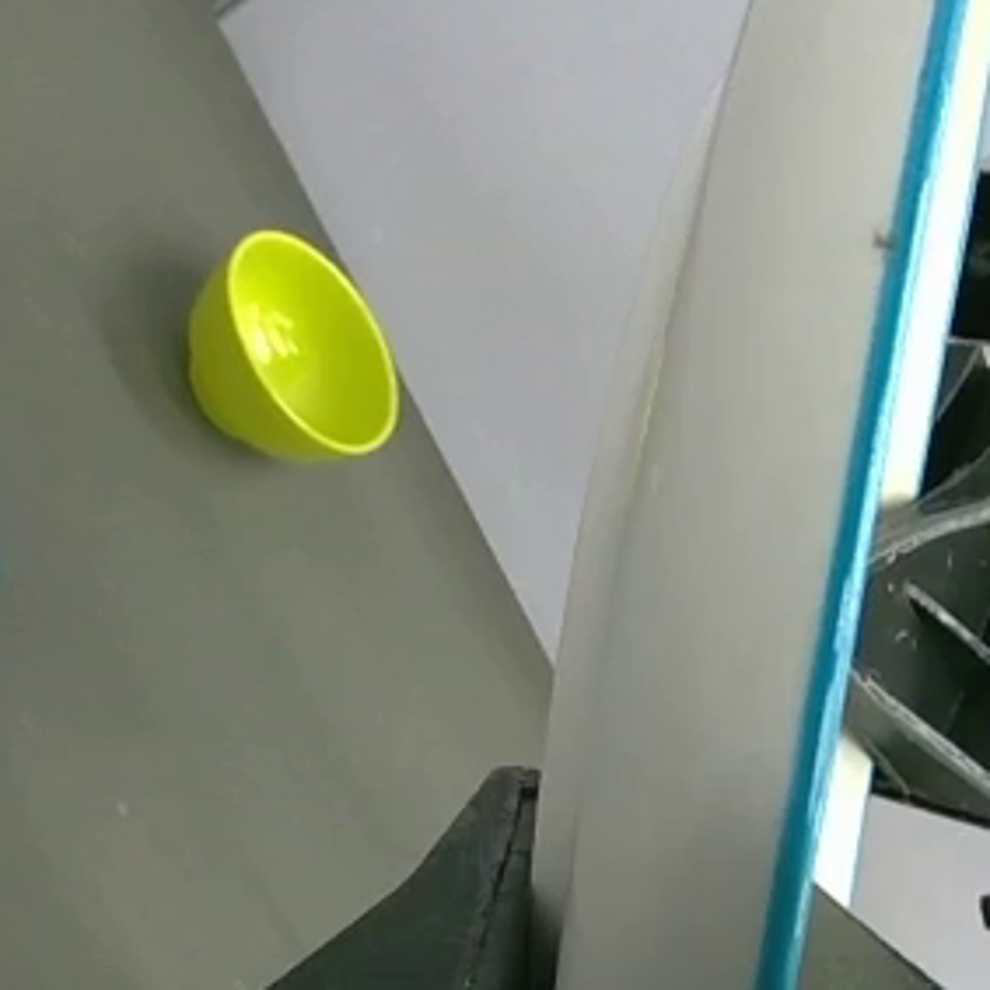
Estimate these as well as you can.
gripper aperture needed for the yellow-green bowl? Give it in cm. Answer: about 10.8 cm
How far does the camera sit from the yellow-green bowl? Give it in cm. Answer: about 67.9 cm
